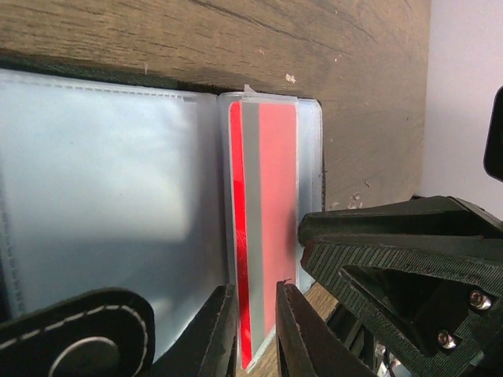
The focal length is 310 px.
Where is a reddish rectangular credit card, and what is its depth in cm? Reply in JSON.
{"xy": [262, 127], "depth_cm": 10.3}
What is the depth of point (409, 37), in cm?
36.8
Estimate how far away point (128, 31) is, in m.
0.078
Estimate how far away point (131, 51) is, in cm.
7.9
